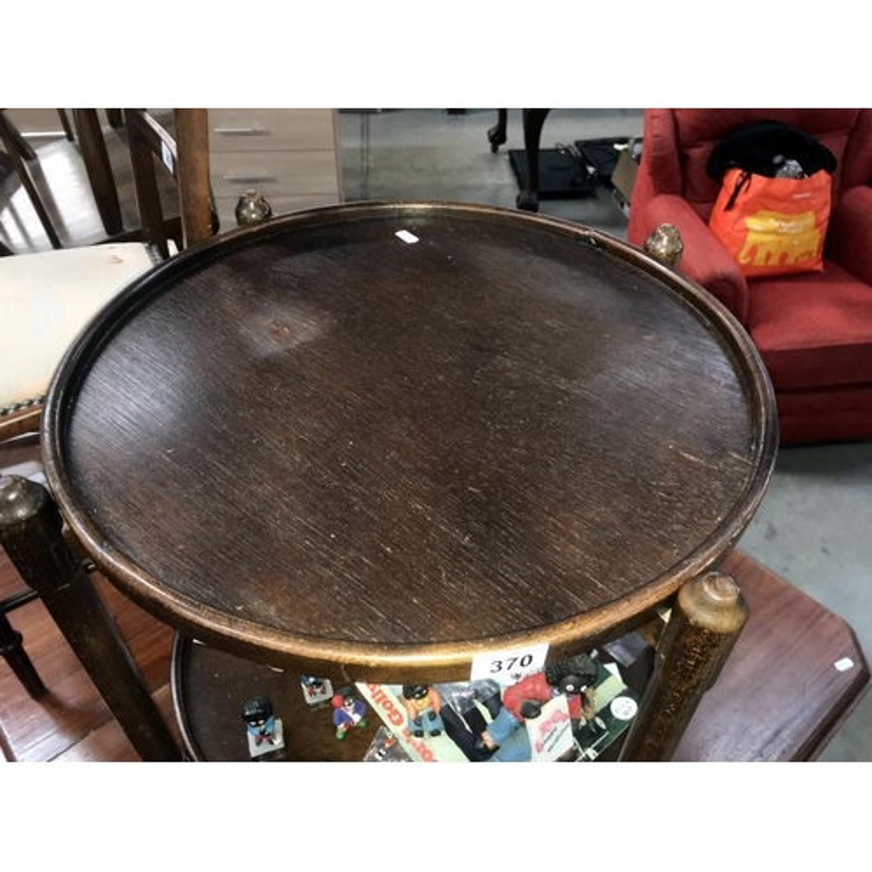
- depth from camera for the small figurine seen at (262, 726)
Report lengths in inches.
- around 41.7 in
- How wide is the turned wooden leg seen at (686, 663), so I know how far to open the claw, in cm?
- around 4.5 cm
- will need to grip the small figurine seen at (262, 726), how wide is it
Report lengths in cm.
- around 3.3 cm
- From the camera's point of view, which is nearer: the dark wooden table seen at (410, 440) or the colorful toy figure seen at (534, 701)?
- the dark wooden table
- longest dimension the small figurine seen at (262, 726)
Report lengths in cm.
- around 5.6 cm
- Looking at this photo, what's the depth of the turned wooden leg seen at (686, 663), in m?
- around 0.776 m
